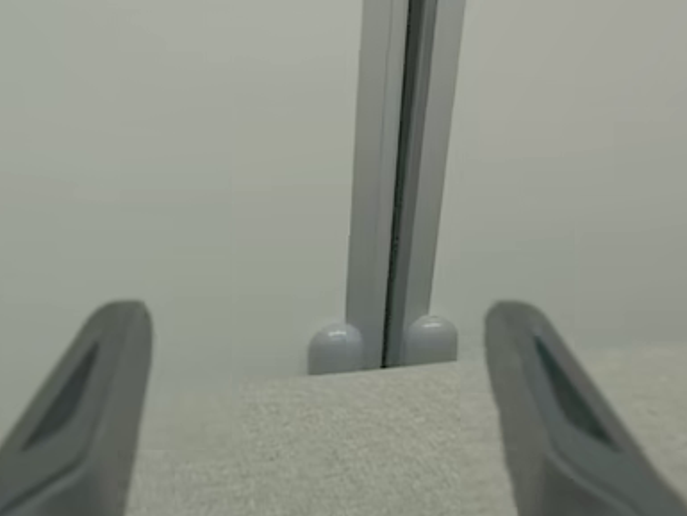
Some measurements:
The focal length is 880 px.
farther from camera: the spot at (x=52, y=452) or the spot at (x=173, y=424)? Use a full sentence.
From the camera's viewpoint, the farther of the spot at (x=52, y=452) and the spot at (x=173, y=424) is the spot at (x=173, y=424).
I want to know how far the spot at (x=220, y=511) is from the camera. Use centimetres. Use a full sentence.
The distance between the lens and the spot at (x=220, y=511) is 23.6 cm.
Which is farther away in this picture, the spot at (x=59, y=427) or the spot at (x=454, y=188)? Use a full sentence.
Between the spot at (x=59, y=427) and the spot at (x=454, y=188), the more distant from the lens is the spot at (x=454, y=188).
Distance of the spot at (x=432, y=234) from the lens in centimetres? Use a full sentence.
The camera sees the spot at (x=432, y=234) at a depth of 62.4 cm.
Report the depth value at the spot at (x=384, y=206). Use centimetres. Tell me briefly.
The spot at (x=384, y=206) sits 60.7 cm from the camera.
